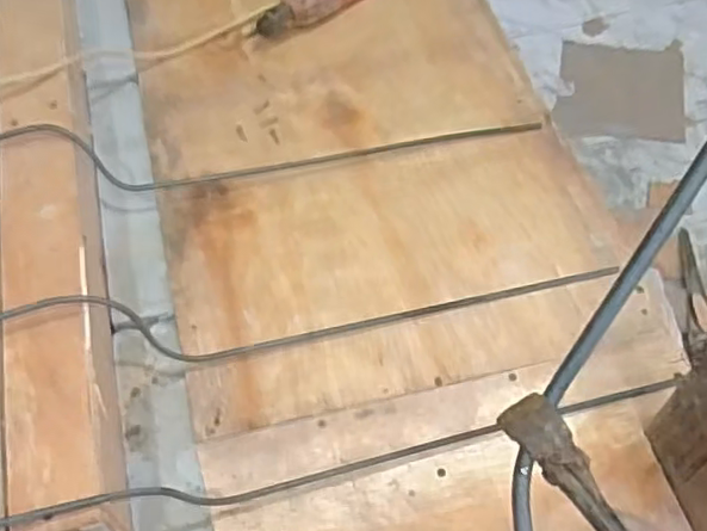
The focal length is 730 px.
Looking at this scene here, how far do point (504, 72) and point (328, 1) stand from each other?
0.25 m

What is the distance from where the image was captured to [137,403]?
71.2cm

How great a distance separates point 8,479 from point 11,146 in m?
0.38

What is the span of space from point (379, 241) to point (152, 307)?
261mm

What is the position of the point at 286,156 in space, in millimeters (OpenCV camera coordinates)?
(-84, -130, 909)

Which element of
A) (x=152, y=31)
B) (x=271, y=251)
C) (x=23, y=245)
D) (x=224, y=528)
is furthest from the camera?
(x=152, y=31)

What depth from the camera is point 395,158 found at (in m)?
0.88

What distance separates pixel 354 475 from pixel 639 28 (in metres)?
1.97

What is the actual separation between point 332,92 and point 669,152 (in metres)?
1.22

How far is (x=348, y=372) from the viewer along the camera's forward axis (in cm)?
72.1

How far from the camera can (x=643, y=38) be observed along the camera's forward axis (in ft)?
7.21

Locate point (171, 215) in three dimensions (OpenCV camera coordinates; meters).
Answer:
(-0.214, -0.056, 0.848)

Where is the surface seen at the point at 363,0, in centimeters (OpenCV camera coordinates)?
(1.0, -36.7, 107.6)

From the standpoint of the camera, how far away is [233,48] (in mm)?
1041

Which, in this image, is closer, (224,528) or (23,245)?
(224,528)

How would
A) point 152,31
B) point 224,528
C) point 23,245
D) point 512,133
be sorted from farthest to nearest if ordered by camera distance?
1. point 152,31
2. point 512,133
3. point 23,245
4. point 224,528

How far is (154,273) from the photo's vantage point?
31.51 inches

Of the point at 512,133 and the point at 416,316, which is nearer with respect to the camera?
the point at 416,316

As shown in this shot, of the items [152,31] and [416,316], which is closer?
[416,316]

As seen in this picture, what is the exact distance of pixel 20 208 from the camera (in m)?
0.74

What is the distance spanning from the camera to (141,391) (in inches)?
28.26

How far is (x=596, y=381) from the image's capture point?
72.3cm

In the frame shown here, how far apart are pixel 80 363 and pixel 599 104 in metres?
1.77
